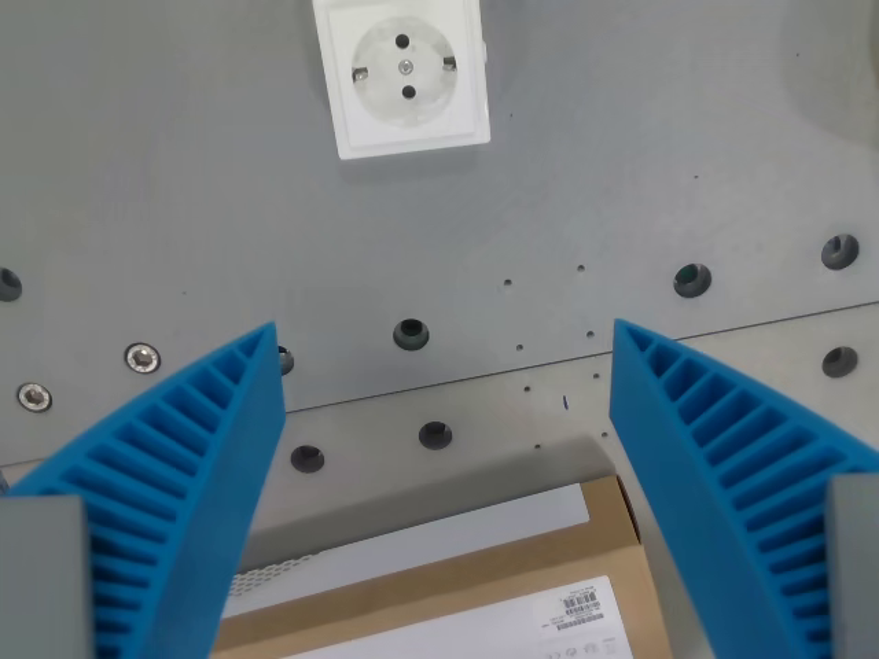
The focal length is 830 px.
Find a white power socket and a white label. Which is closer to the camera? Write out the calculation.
White power socket: pixel (404, 61), depth ≈ 32.9 cm
White label: pixel (578, 617), depth ≈ 40.7 cm
Comparison: 32.9 < 40.7
Closer to the camera: white power socket
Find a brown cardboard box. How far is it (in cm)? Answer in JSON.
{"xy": [599, 548], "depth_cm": 40.4}
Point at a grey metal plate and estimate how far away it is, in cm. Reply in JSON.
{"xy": [184, 209], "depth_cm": 38.6}
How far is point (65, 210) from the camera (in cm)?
38.5
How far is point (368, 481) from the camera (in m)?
0.454
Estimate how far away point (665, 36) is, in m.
0.358
